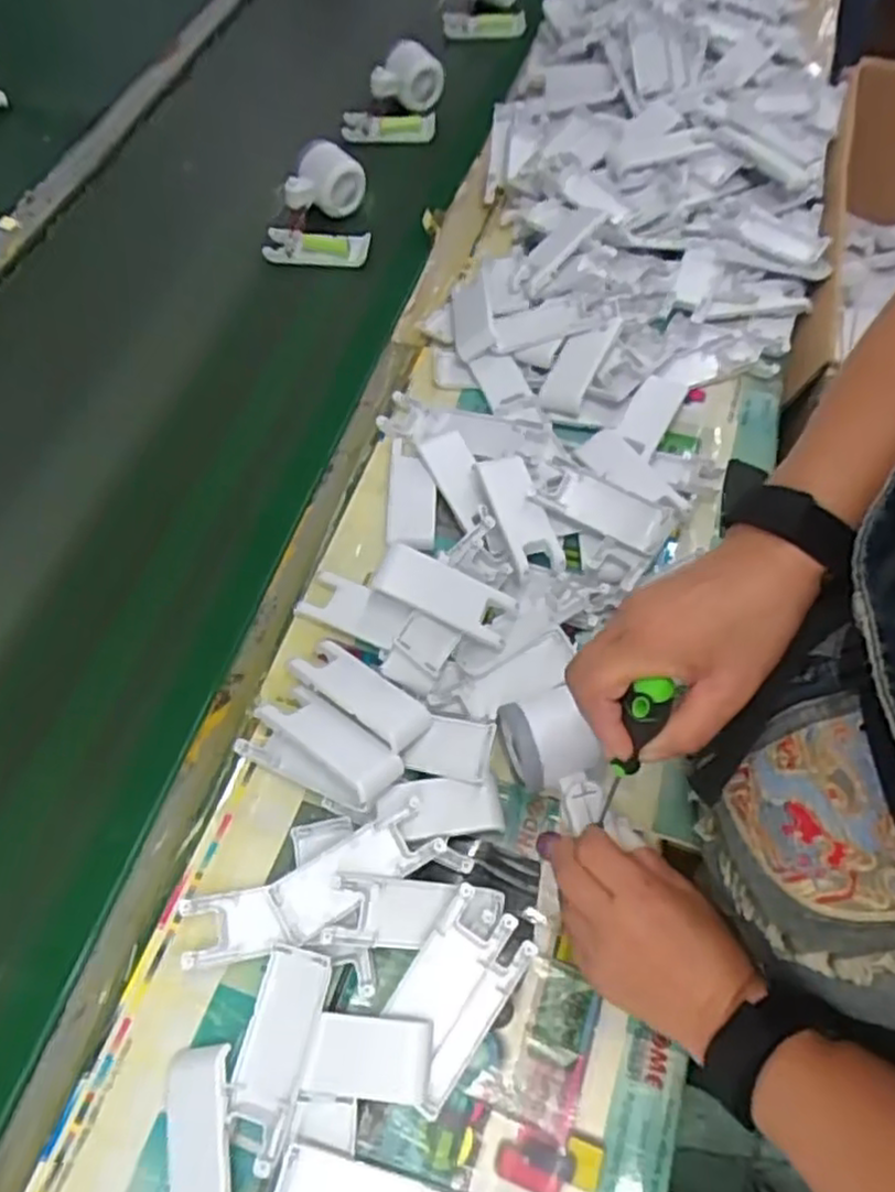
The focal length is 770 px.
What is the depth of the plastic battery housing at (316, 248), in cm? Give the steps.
Edge pixels: (262, 246), (369, 253)
Real size ≈ 10.8 cm
Apparent size = √((369 - 262)² + (253 - 246)²) = 107 px
Distance from the camera = focal length · real size / apparent size = 770 · 10.8 / 107 = 77.7 cm
